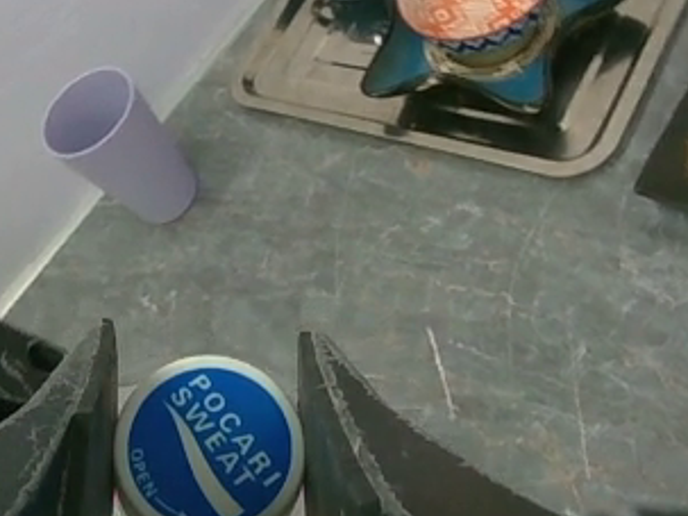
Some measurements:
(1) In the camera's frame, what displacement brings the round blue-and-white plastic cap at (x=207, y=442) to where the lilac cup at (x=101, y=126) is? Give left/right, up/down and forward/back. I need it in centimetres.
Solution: Left 10.0 centimetres, up 11.6 centimetres, forward 60.6 centimetres
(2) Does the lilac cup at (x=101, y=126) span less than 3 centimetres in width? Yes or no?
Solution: No
